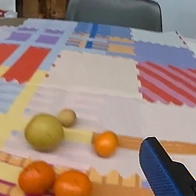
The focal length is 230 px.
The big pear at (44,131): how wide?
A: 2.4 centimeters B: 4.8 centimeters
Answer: B
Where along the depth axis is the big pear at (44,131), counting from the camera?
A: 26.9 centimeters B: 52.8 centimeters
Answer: A
